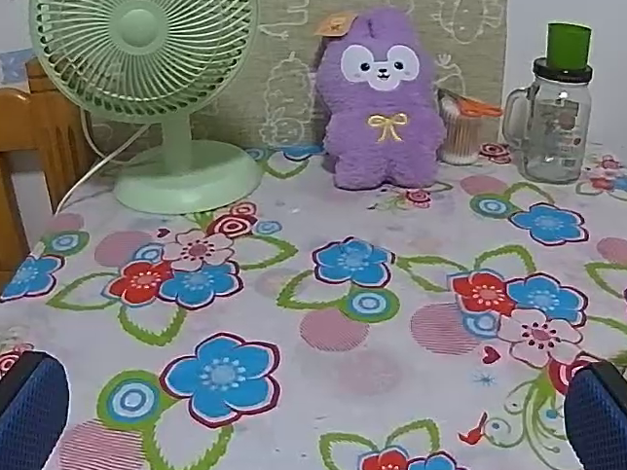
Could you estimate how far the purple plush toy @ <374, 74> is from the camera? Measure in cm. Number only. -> 66.8
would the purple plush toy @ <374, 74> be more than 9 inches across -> no
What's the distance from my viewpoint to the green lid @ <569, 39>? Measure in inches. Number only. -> 24.4
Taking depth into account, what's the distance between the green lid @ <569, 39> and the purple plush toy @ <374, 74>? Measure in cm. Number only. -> 22.8
